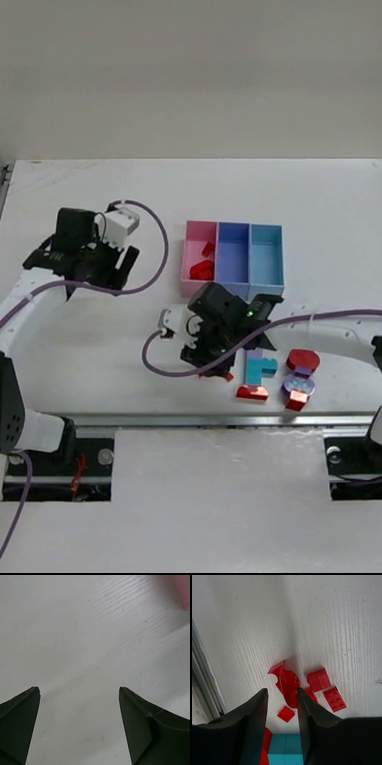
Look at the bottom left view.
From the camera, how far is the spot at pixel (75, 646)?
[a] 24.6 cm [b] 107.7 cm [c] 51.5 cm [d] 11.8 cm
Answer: a
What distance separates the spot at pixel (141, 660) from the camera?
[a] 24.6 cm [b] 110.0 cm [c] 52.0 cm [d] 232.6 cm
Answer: a
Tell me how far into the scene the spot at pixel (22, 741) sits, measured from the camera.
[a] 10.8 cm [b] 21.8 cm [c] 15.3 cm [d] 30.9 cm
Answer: a
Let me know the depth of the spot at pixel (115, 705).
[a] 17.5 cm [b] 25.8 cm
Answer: b
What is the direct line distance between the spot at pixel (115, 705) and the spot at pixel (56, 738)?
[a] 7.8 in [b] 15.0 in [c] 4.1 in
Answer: c
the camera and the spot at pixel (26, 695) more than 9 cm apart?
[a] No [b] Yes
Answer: b
